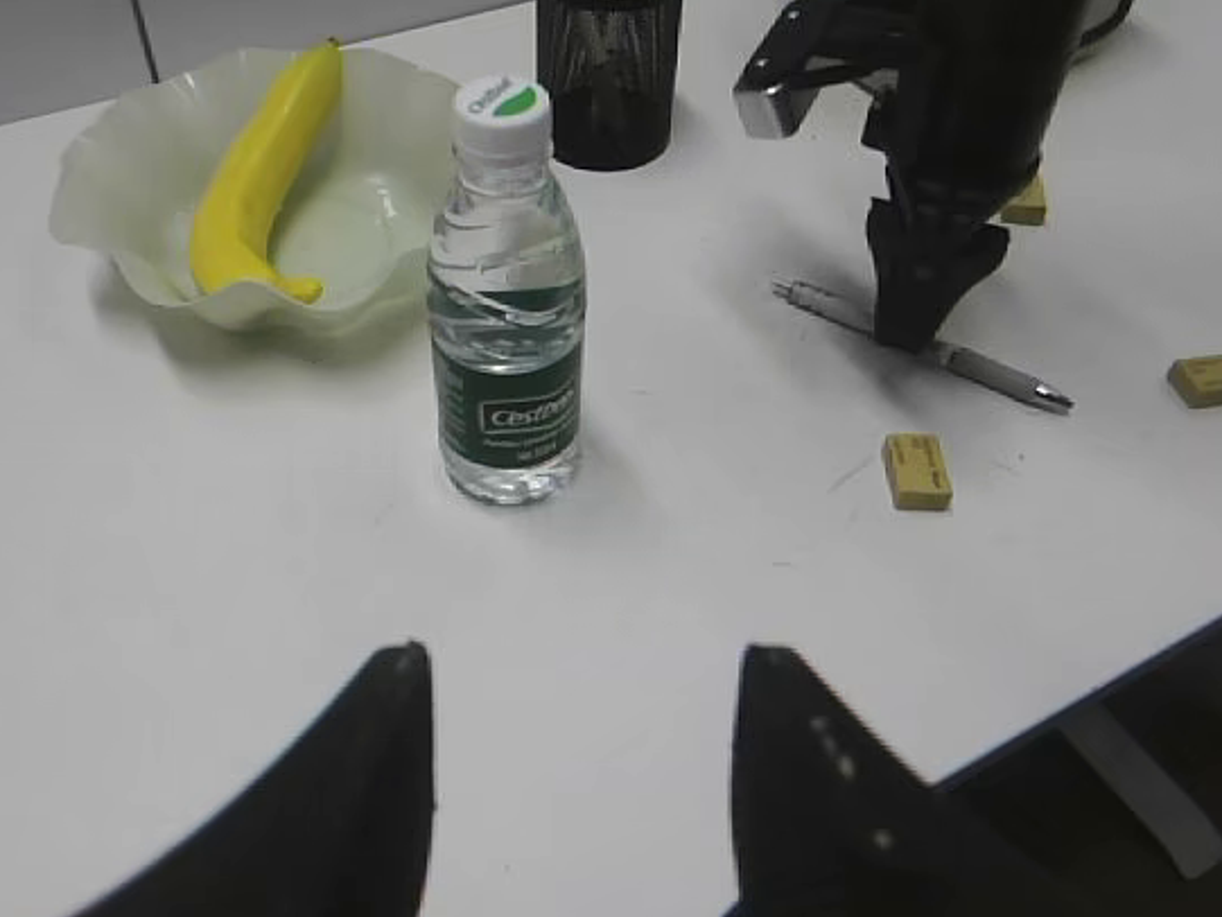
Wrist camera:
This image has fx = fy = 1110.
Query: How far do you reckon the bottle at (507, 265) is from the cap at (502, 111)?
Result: Around 5.0 cm, point to point.
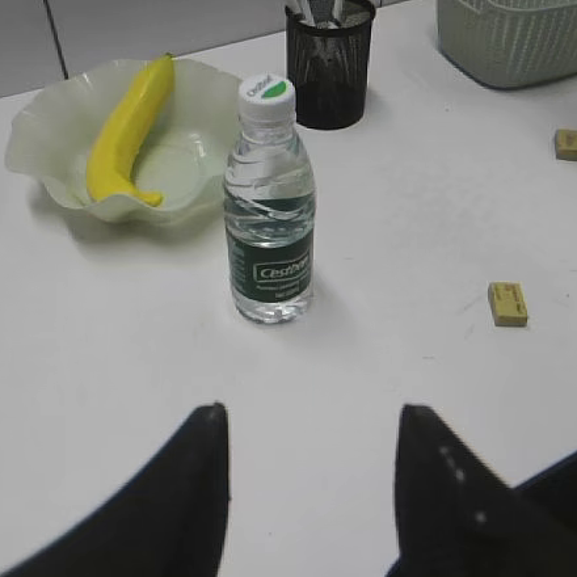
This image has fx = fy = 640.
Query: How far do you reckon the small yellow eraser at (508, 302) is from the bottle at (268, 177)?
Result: Around 20.5 cm, point to point.
